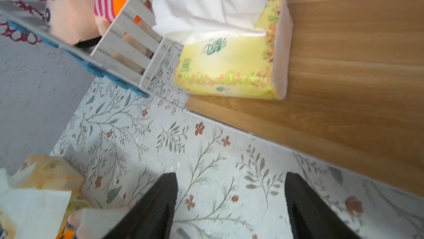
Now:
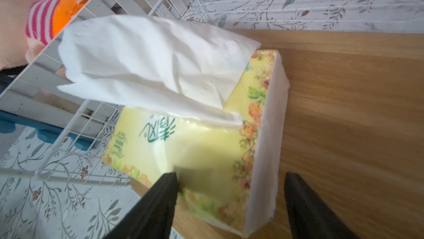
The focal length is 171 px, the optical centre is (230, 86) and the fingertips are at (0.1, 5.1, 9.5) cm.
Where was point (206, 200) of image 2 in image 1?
[249, 72]
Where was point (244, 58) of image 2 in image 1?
[263, 1]
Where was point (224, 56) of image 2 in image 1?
[251, 1]
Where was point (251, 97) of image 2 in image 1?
[270, 20]
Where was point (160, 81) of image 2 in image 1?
[213, 19]
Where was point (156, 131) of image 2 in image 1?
[214, 47]
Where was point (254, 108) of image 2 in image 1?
[272, 25]
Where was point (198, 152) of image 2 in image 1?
[241, 52]
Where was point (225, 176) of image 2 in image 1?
[258, 58]
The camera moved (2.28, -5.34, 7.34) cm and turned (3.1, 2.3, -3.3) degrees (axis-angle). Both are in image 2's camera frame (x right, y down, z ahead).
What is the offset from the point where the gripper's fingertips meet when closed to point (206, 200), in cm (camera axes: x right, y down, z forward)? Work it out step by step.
Match in image 1: (249, 72)
Lens distortion: small, but non-square pixels can throw off triangulation
Estimated depth ~ 8.2 cm
Right of the camera ~ -1.1 cm
Down from the camera ~ 5.0 cm
From the fingertips = (right, down, depth) - fingertips = (-1.1, 5.0, 8.2) - (0.1, 5.1, 9.5) = (-1.2, -0.1, -1.3) cm
If I closed now, would that point be between the fingertips? yes
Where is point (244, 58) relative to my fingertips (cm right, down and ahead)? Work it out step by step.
Match in image 1: (263, 1)
Lens distortion: small, but non-square pixels can throw off triangulation
Estimated depth ~ 10.8 cm
Right of the camera ~ 0.9 cm
Down from the camera ~ -1.6 cm
From the fingertips = (right, down, depth) - fingertips = (0.9, -1.6, 10.8) - (0.1, 5.1, 9.5) = (0.8, -6.7, 1.3) cm
If I closed now, would that point be between the fingertips? no
